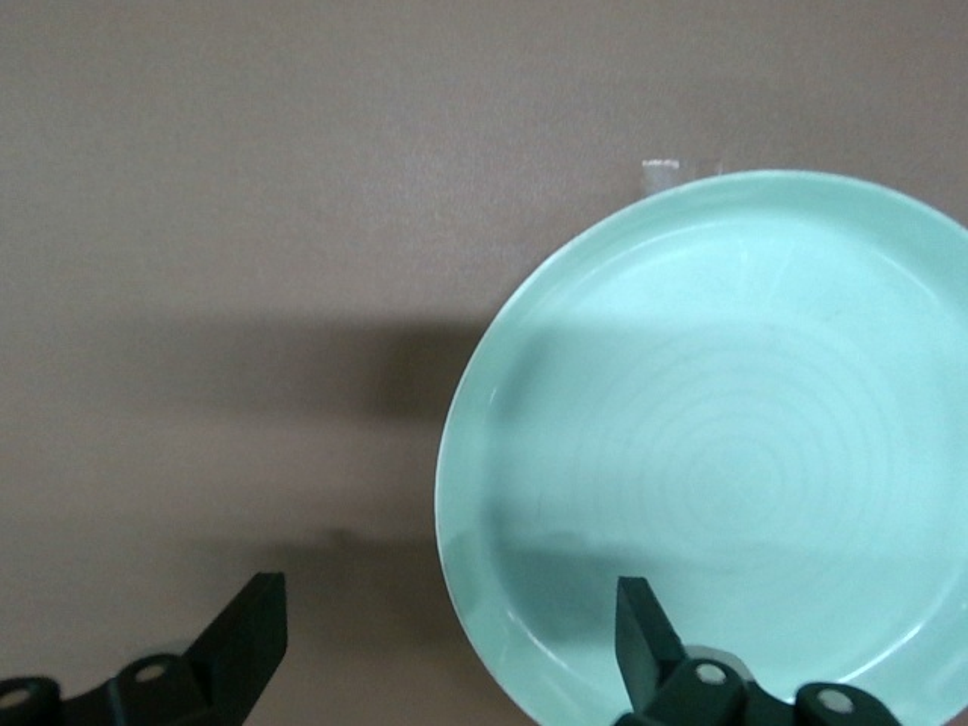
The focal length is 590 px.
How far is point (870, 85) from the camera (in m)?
0.17
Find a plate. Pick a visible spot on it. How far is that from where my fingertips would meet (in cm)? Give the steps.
Where the fingertips would meet: pixel (451, 591), depth: about 16.4 cm
Plate: pixel (714, 407), depth: about 17.7 cm
Forward = object depth - fingertip depth = 17.7 - 16.4 = 1.3 cm
Right of the fingertips: about 7.9 cm
Down from the fingertips: about -5.1 cm
Total distance = sqrt(forward^2 + right^2 + down^2) = sqrt(1.3^2 + 7.9^2 + (-5.1)^2) = 9.5 cm
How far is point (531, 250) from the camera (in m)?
0.17
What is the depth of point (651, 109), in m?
0.17
